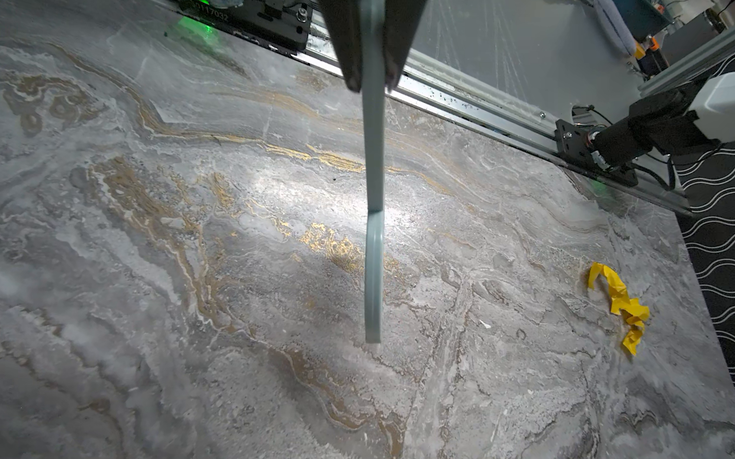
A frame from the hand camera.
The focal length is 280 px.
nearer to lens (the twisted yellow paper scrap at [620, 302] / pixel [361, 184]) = pixel [361, 184]
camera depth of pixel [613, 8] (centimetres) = 63
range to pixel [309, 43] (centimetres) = 31
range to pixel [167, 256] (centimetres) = 21
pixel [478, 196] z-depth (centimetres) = 35
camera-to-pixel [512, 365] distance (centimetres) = 29
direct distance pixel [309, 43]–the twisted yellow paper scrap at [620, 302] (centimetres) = 52
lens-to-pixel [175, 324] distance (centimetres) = 20
